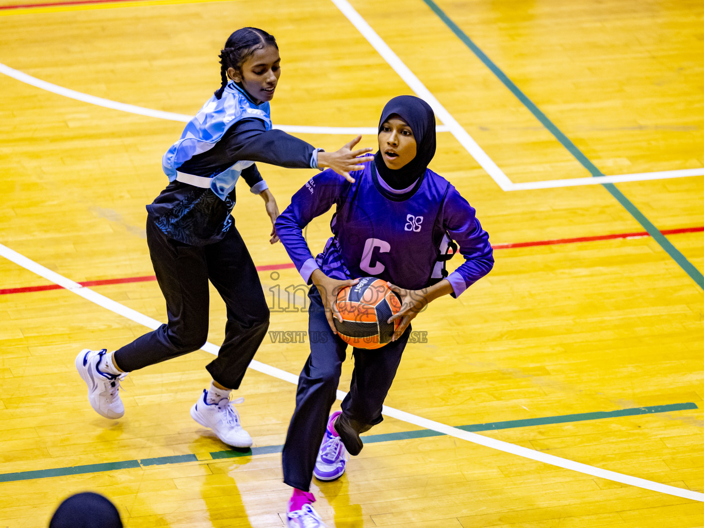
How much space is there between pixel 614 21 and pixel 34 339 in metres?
9.95

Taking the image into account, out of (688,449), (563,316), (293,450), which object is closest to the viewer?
(293,450)

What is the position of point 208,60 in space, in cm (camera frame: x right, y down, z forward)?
(-133, -189, 1590)

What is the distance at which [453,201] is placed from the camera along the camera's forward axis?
7165 mm

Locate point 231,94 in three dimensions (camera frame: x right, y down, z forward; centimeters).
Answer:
(-50, -71, 719)

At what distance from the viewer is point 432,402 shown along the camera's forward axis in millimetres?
9439

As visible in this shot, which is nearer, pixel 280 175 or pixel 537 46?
pixel 280 175

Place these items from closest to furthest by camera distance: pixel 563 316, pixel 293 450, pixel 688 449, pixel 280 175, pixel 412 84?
pixel 293 450, pixel 688 449, pixel 563 316, pixel 280 175, pixel 412 84

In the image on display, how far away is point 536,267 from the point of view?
1149 centimetres

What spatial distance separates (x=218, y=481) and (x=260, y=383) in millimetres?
1309

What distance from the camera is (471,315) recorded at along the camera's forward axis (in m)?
10.7

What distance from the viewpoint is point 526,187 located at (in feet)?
42.6

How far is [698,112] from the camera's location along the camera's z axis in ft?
49.6

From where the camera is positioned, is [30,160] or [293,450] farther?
[30,160]

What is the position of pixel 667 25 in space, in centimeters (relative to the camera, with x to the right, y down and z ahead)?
(333, -252, 1813)

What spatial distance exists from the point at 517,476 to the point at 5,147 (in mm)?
6156

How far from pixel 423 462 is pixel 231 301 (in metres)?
1.37

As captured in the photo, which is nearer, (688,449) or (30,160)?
(688,449)

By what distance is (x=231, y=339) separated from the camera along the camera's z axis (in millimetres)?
8249

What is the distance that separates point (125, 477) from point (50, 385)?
121 centimetres

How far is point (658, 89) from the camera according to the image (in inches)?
620

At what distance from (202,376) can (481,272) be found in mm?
2783

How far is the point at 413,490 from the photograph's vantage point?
838 cm
